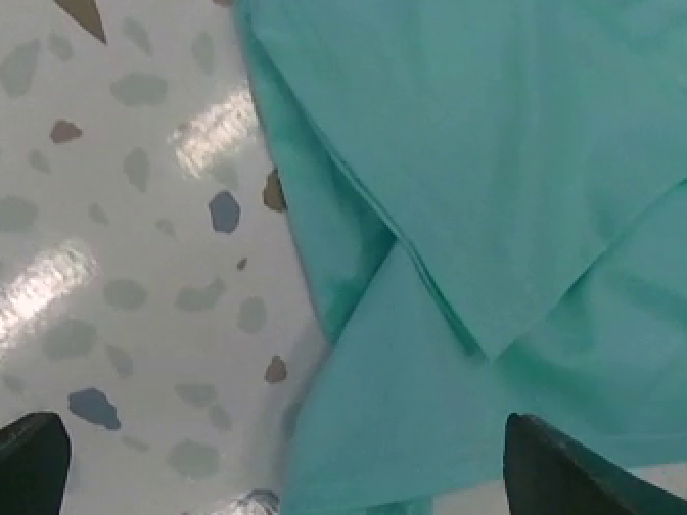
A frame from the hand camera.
<question>depth of the t-shirt near (600, 109)
Round it.</question>
<answer>12 inches.</answer>
<question>Judge whether the surface at (19, 166) lies more than 8.3 inches away from the camera. Yes or no?</question>
<answer>Yes.</answer>
<question>please estimate depth for the surface at (281, 446)
Round it.</question>
<answer>12 inches.</answer>
<question>Check: the surface at (17, 131) nearer than 8.6 inches to camera? Yes or no?</question>
<answer>No.</answer>
